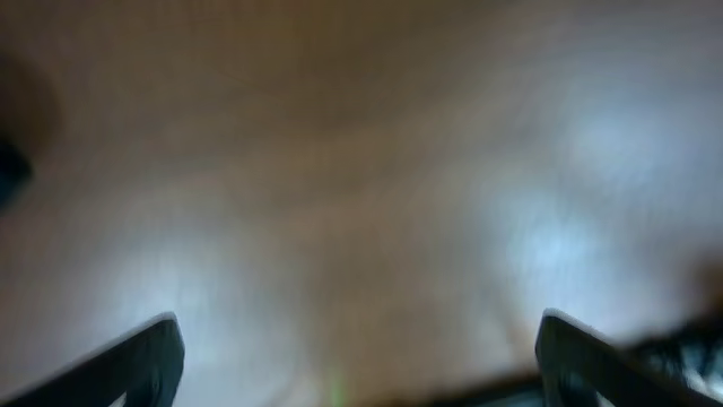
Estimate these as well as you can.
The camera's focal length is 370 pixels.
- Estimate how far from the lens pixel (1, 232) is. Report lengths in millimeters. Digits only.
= 255
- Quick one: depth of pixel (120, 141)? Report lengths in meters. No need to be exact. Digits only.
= 0.24
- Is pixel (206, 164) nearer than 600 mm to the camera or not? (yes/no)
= Yes.
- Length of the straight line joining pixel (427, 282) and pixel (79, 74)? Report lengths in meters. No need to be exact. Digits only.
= 0.29
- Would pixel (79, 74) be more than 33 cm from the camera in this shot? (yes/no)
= No.
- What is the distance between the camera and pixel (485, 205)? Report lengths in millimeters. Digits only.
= 289
